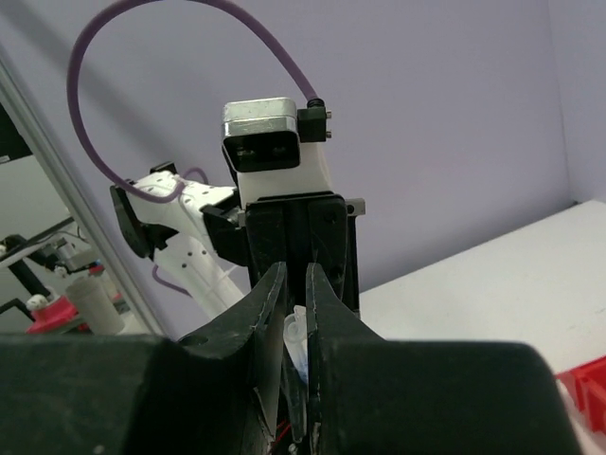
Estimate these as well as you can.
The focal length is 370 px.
I want the one farther from the camera, the spot at 122,324 or the spot at 581,351.
spot at 122,324

Checking: how far is the spot at 22,125 from my camera right now? Measure in cm. Number only.
63

How far is the spot at 30,267 beyond the spot at 540,307 as seen from the camera? Measure in cm. Number only.
63

Distance of the spot at 423,89 from the lens? Measure in cm. Number only.
76

Find the real distance, not the image one, between the spot at 30,267 and the spot at 445,118. Measure in cm. Number only.
135

From the camera, how far is the spot at 445,118? Measure in cm. Number only.
78

